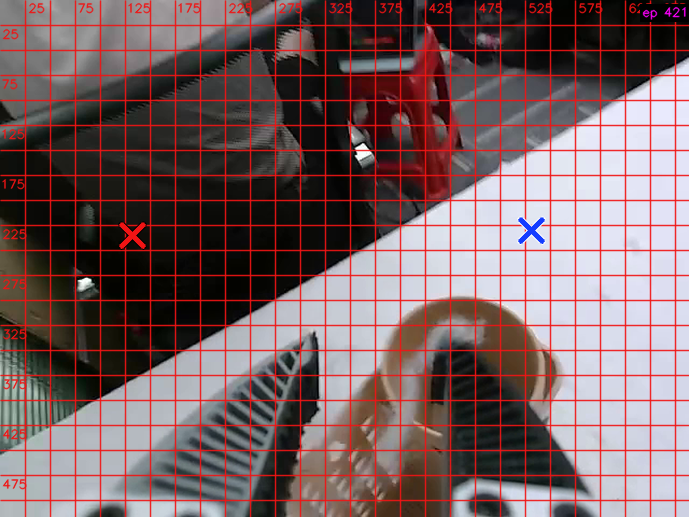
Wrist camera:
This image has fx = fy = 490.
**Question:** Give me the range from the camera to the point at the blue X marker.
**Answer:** ~17 inches.

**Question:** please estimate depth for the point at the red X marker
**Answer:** ~24 inches.

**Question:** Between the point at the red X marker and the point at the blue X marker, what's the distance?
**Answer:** ~18 inches.

